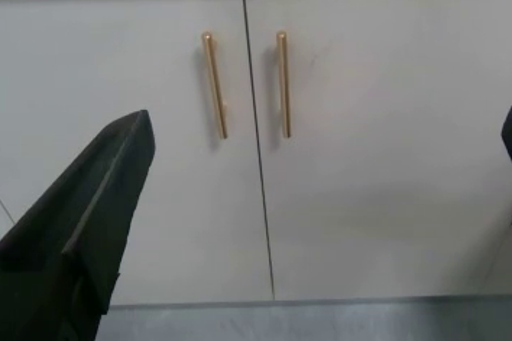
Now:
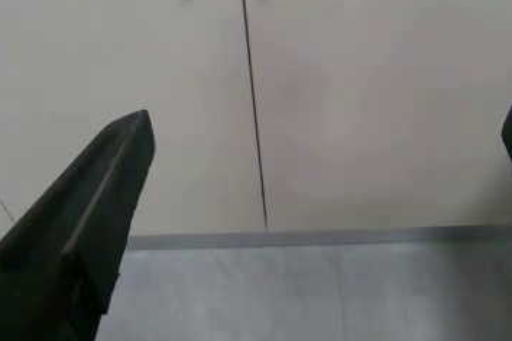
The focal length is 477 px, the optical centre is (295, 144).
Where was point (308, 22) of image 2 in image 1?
[309, 164]
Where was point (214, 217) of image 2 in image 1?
[229, 290]
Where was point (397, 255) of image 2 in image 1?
[384, 312]
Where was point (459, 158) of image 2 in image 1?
[433, 248]
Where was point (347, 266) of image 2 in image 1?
[342, 323]
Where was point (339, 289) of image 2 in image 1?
out of view
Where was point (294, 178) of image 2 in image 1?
[296, 263]
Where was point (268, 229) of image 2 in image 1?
[274, 297]
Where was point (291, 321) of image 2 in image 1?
out of view
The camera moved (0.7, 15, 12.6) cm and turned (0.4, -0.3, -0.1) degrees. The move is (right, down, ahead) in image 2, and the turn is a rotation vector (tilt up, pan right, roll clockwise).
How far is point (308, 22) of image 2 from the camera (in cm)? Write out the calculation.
Match in image 1: (309, 164)
Lens distortion: small
Without the rotation = (309, 164) rotated by (-0.4, 0.3, 0.1) degrees = (311, 167)
Parallax in y = 167 - 22 = 145 px
Pixels from centre = 167 - 144 = 23 px
Depth = (focal length * move down - pixels from centre * move ahead) / parallax = (477 * 15 - 23 * 12.6) / 145 = (7155 - 289.8) / 145 = 6865.2 / 145 = 47.3 cm
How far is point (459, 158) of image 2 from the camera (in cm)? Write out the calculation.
Match in image 1: (433, 248)
Lens distortion: small
Without the rotation = (433, 248) rotated by (-0.4, 0.3, 0.1) degrees = (436, 252)
Parallax in y = 252 - 158 = 94 px
Pixels from centre = 252 - 144 = 108 px
Depth = (focal length * move down - pixels from centre * move ahead) / parallax = (477 * 15 - 108 * 12.6) / 94 = (7155 - 1360.8) / 94 = 5794.2 / 94 = 61.6 cm
